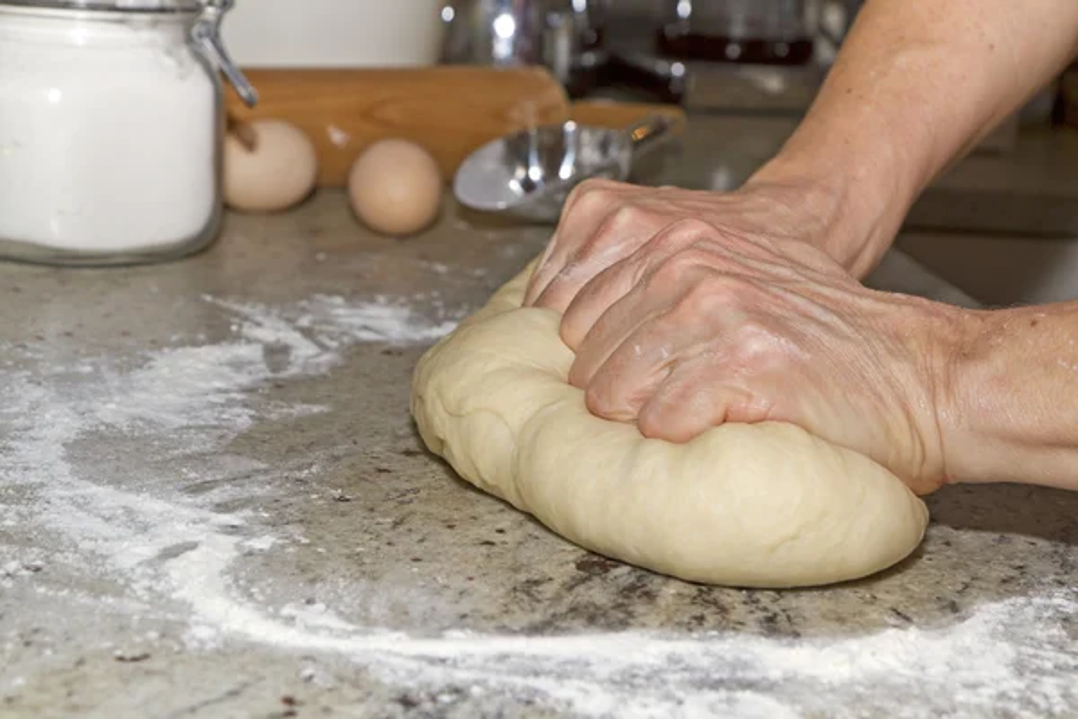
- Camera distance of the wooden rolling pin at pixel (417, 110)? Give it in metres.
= 1.340
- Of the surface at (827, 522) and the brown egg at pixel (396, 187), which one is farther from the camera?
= brown egg at pixel (396, 187)
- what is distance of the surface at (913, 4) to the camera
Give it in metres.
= 0.997
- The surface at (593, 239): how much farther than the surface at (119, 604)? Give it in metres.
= 0.134
